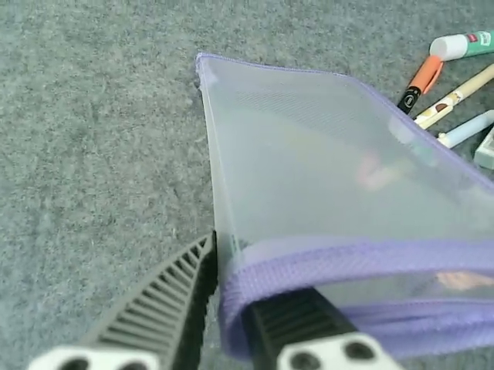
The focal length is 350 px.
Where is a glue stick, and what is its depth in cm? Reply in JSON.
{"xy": [455, 46], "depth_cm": 29.3}
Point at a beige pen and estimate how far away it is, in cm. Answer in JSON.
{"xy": [443, 107], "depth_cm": 28.3}
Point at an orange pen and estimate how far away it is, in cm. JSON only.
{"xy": [428, 73], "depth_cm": 29.1}
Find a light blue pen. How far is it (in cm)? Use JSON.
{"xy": [450, 139], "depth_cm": 28.0}
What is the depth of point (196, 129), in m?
0.256
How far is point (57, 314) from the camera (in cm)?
21.3
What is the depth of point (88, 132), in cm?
24.3
